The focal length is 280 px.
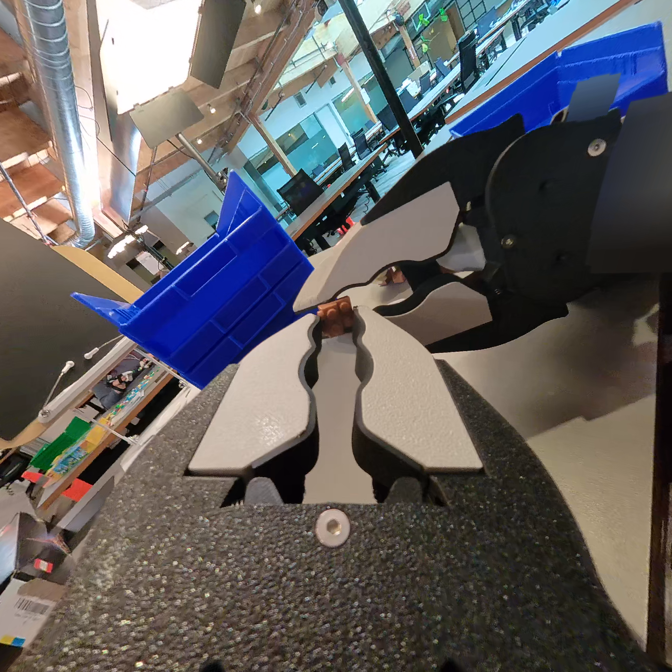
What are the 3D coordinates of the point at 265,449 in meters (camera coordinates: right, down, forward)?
(-0.017, 0.027, 0.067)

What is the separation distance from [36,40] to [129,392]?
2479 mm

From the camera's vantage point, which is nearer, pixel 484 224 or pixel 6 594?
pixel 484 224

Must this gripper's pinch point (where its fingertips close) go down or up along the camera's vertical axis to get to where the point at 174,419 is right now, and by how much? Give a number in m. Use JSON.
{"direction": "down", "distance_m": 0.032}

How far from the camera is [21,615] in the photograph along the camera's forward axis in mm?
281

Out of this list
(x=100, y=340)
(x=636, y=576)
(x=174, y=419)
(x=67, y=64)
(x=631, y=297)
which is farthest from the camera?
(x=67, y=64)

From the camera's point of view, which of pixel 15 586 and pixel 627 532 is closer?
pixel 627 532

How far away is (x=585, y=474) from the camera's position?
133 millimetres

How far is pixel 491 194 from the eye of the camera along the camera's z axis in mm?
115

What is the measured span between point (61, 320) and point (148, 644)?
68.9 centimetres

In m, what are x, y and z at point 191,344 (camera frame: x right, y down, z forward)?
(-0.159, 0.009, 0.311)

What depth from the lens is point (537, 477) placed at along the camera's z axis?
6.2cm

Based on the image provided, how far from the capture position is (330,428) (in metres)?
0.263

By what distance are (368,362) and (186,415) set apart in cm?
5.6

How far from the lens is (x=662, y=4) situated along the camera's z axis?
742mm

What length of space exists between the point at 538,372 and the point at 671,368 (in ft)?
0.185

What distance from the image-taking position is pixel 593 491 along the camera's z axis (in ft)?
0.419

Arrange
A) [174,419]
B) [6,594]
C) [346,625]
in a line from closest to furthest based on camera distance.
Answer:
[346,625] → [174,419] → [6,594]

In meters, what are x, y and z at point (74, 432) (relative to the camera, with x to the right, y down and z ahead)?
(-1.518, 0.557, 1.634)

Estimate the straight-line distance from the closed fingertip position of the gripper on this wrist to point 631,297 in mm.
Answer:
191

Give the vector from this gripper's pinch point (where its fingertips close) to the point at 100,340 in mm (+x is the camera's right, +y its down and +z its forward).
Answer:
(-452, 18, 399)

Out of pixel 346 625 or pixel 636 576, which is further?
pixel 636 576

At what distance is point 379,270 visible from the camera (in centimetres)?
13.3

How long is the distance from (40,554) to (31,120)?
513.5 cm

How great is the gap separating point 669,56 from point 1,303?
121.1 centimetres

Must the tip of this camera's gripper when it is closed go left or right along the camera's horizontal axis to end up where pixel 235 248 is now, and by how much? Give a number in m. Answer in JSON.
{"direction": "left", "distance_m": 0.113}

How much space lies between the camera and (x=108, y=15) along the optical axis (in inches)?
17.15
